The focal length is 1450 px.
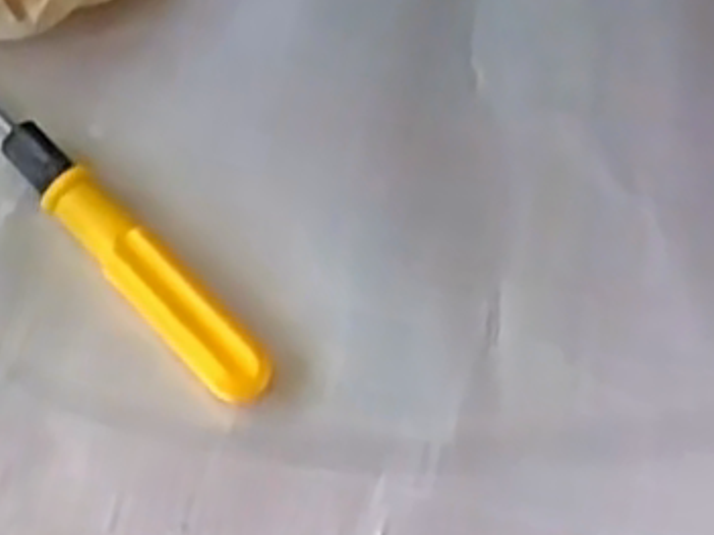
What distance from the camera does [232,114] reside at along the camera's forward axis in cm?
44.3

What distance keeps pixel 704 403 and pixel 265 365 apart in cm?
12.4

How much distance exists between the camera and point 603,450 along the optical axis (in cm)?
41.9

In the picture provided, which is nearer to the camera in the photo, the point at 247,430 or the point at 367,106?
the point at 247,430

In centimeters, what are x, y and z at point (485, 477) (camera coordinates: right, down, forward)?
(3.4, 5.7, 41.0)

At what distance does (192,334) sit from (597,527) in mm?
120

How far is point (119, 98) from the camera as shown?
434 millimetres

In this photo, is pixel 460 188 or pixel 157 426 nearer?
pixel 157 426

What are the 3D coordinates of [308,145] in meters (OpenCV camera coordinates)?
(-0.015, -0.037, 0.444)

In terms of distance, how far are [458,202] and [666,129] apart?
0.219 feet

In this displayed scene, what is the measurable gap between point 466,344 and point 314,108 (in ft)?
0.283

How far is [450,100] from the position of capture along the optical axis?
0.455 m

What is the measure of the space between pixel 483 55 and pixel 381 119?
3.7 cm

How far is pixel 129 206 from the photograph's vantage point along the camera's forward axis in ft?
1.379

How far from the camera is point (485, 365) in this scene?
42.3cm

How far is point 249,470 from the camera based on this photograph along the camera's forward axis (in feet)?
1.314

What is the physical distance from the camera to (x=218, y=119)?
1.448 ft

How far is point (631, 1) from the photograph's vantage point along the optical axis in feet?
1.512

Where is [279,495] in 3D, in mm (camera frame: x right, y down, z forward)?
(-21, 62, 400)

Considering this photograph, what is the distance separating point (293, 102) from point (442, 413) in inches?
4.17
